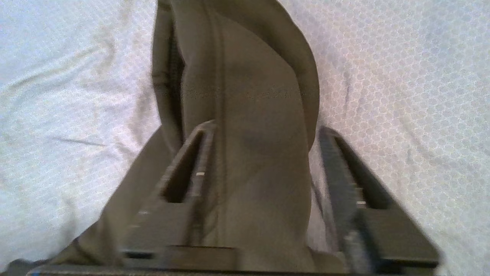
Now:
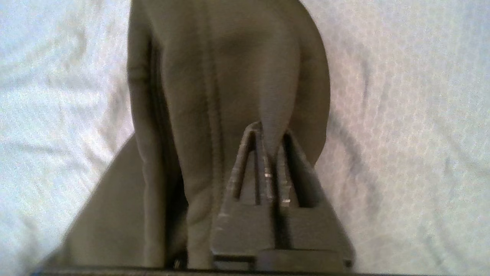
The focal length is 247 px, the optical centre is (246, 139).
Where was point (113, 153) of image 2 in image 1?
[141, 145]
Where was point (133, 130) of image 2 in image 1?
[157, 126]
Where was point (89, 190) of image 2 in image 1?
[121, 175]
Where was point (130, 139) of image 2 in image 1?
[155, 134]
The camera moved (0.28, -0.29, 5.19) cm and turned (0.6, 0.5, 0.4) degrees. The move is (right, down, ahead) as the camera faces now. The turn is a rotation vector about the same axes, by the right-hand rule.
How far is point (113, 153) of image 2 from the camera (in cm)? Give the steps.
Same point in image 1: (141, 145)
Lens distortion: small
Without the rotation = (141, 145) rotated by (-0.6, -0.5, -0.4) degrees = (138, 148)
Disparity in x = 138 − 113 = 25 px
Pixels from centre = 138 − 246 = -108 px
Depth = (focal length × move right − pixels from centre × move ahead) / disparity = (247 × 0.28 − (-108) × 5.19) / 25 = (69.16 − (-560.52)) / 25 = 629.68 / 25 = 25.2 cm
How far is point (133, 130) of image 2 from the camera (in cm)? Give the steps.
Same point in image 1: (157, 126)
Lens distortion: small
Without the rotation = (157, 126) rotated by (-0.6, -0.5, -0.4) degrees = (155, 129)
Disparity in x = 155 − 133 = 22 px
Pixels from centre = 155 − 246 = -91 px
Depth = (focal length × move right − pixels from centre × move ahead) / disparity = (247 × 0.28 − (-91) × 5.19) / 22 = (69.16 − (-472.29)) / 22 = 541.45 / 22 = 24.6 cm
